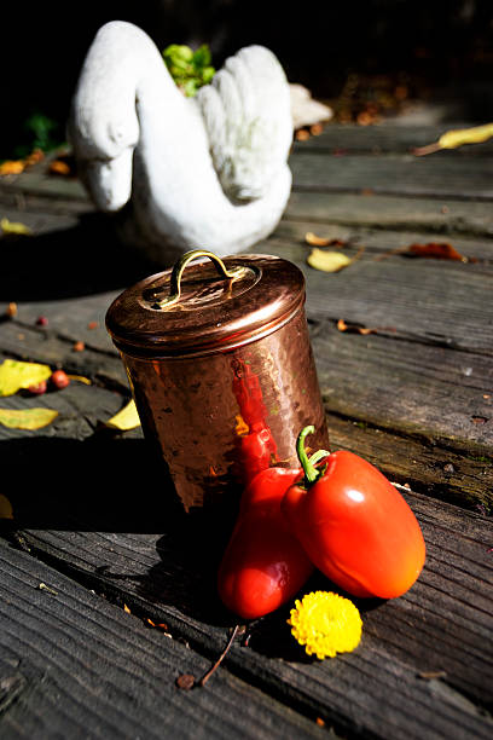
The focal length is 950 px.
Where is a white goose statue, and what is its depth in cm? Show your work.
Position in the image: (181, 146)
Endpoints: (80, 74), (280, 214)
Size in pixels = √((280 - 80)² + (214 - 74)²) = 244 px
Real size ≈ 19.6 cm
Depth = focal length × real size / size in pixels = 950 × 19.6 / 244 = 76.3 cm
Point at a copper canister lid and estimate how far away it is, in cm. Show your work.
Position in the image: (206, 306)
Endpoints: (109, 328), (302, 282)
Size in pixels = √((302 - 109)² + (328 - 282)²) = 198 px
Real size ≈ 10.2 cm
Depth = focal length × real size / size in pixels = 950 × 10.2 / 198 = 48.9 cm
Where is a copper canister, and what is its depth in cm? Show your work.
Position in the image: (220, 369)
Endpoints: (203, 250), (237, 497)
Size in pixels = √((237 - 203)² + (497 - 250)²) = 249 px
Real size ≈ 12.9 cm
Depth = focal length × real size / size in pixels = 950 × 12.9 / 249 = 49.2 cm
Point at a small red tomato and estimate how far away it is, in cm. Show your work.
Position in the image: (355, 526)
Endpoints: (299, 447), (407, 589)
Size in pixels = √((407 - 299)² + (589 - 447)²) = 178 px
Real size ≈ 8.4 cm
Depth = focal length × real size / size in pixels = 950 × 8.4 / 178 = 44.8 cm
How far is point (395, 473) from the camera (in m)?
0.541
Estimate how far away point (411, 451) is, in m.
0.556
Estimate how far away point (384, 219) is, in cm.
88.6
